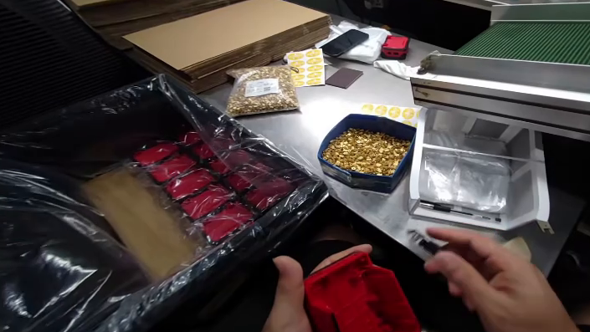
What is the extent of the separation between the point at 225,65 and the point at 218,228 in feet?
1.746

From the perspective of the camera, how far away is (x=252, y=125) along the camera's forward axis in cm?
67.2

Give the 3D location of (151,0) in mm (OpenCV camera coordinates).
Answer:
(-430, -681, 883)

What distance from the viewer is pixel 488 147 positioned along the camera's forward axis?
1.436ft

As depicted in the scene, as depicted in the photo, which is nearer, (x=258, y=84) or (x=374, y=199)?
(x=374, y=199)

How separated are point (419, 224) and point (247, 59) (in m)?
0.703

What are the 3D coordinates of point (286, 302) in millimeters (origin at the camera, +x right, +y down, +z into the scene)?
(-2, 138, 235)

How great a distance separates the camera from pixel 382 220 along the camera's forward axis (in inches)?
17.73

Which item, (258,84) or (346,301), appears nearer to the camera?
(346,301)

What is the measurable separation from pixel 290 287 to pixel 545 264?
1.324 ft

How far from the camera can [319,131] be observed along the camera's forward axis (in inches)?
23.34

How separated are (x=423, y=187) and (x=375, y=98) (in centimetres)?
33.6

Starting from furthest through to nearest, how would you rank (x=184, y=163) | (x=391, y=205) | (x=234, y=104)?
(x=184, y=163), (x=234, y=104), (x=391, y=205)

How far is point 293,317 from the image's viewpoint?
0.234 metres

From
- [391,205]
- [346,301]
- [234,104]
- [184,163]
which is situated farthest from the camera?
[184,163]

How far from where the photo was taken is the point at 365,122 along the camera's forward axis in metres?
0.499

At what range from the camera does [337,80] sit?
0.689 meters

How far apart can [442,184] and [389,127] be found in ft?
0.594

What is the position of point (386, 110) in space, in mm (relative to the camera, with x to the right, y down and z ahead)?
(216, -175, 580)

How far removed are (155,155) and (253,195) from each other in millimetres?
306

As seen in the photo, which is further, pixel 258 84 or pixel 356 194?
pixel 258 84

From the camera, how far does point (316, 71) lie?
70.9 cm

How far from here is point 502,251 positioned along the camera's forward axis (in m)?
0.195
